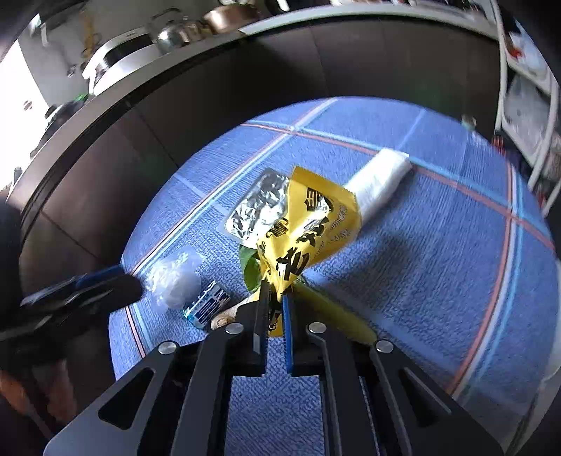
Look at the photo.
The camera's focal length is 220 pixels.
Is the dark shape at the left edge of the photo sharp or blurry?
Blurry
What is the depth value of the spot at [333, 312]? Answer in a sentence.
Looking through the camera, the spot at [333, 312] is about 5.4 in away.
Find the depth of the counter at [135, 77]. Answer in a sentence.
In this image, the depth of the counter at [135, 77] is roughly 13.8 in.
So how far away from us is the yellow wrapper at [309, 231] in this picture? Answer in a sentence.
From where the picture was taken, the yellow wrapper at [309, 231] is about 4.5 in away.
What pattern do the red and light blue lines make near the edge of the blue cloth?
Stripes
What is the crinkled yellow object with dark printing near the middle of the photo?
It is a yellow wrapper.
